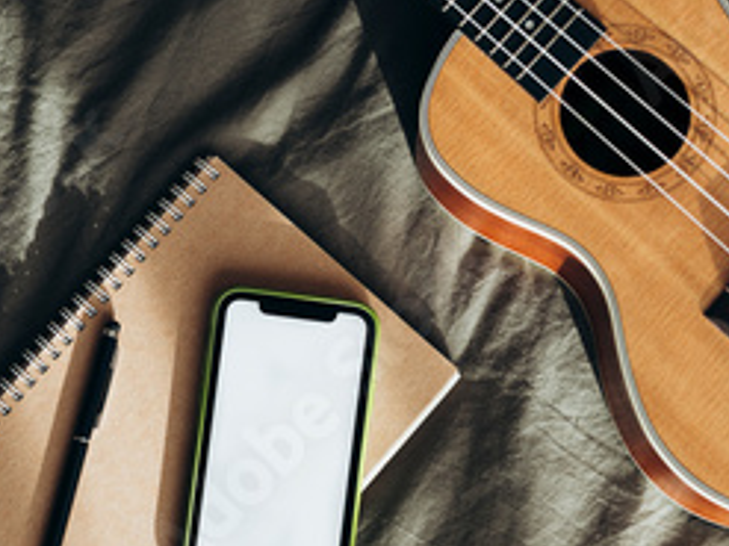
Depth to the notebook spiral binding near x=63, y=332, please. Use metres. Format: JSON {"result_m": 0.576}
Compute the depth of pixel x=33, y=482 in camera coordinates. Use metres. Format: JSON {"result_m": 0.576}
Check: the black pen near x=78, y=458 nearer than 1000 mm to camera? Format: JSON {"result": true}
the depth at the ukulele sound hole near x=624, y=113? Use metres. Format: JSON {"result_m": 0.559}
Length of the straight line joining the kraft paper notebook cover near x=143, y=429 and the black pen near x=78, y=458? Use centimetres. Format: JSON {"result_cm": 3.2}
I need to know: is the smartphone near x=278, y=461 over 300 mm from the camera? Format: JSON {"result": true}
